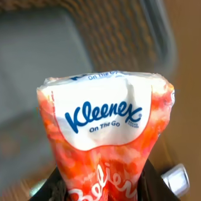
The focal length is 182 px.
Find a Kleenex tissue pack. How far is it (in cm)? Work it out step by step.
Pixel: (107, 120)
Opposite edges: (47, 136), (158, 136)
Apparent size = 158 − 47 = 111 px
Physical size ≈ 4.3 cm
Distance = focal length × physical size / apparent size = 182 × 4.3 / 111 = 7.1 cm
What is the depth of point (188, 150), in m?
0.71
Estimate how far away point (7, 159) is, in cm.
41.0
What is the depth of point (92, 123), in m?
0.07
